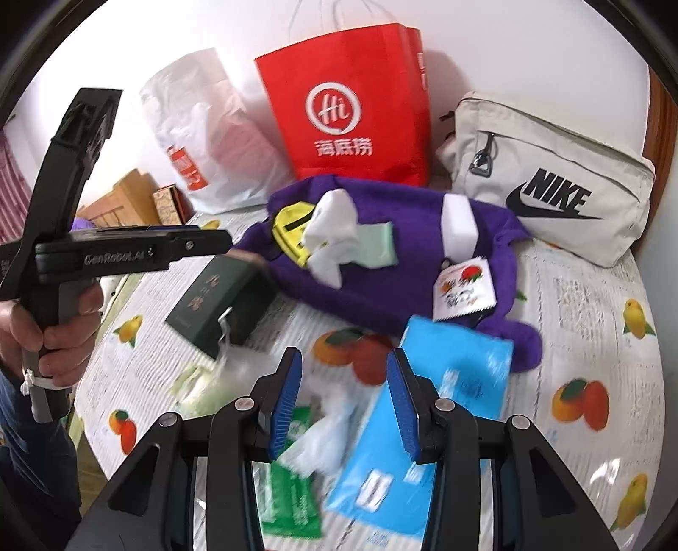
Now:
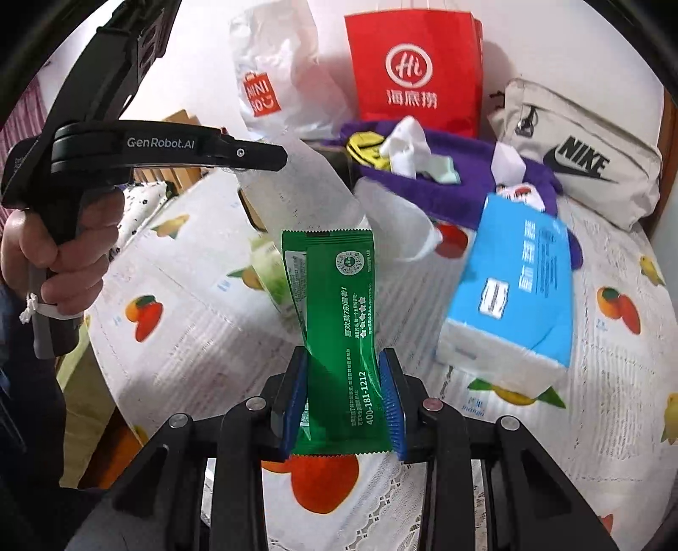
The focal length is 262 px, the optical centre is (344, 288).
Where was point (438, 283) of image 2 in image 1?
[354, 421]
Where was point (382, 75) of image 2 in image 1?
[306, 125]
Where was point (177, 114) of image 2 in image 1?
[130, 175]
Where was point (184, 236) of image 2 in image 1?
[141, 343]
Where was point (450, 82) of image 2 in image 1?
[382, 121]
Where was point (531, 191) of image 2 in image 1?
[481, 271]
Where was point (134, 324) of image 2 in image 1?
[118, 437]
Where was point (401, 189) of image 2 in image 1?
[322, 301]
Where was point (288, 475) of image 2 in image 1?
out of view
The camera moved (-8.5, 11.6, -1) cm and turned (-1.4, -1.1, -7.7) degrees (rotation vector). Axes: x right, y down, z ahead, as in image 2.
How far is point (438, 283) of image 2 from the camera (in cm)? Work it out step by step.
In image 1: (354, 421)
Lens distortion: too large to triangulate
Estimated depth ~ 22.1 cm
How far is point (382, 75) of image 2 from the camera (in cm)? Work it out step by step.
In image 1: (306, 125)
Lens distortion: too large to triangulate
Estimated depth ~ 35.2 cm
